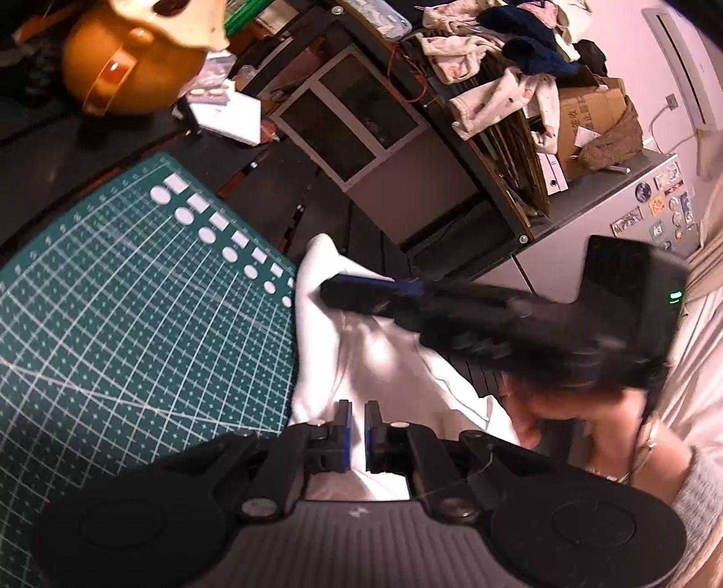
Q: Where along the depth axis is the surface at (356, 85), counting from the camera?
A: The z-distance from the camera to the surface at (356, 85) is 99.6 centimetres.
Q: I'd like the distance from the camera to the surface at (342, 118).
A: In camera coordinates, the surface at (342, 118) has a depth of 108.4 centimetres.
Q: Can you tell how far the surface at (172, 510) is from the camera?
A: The estimated depth of the surface at (172, 510) from the camera is 5.1 centimetres.
Q: The surface at (231, 265) is how far from the camera?
A: Judging by eye, the surface at (231, 265) is 17.3 centimetres from the camera.
Q: Is the surface at (461, 345) nearer to the camera than the surface at (291, 133), or the other way round?
A: Comparing the surface at (291, 133) with the surface at (461, 345), the nearer to the camera is the surface at (461, 345).
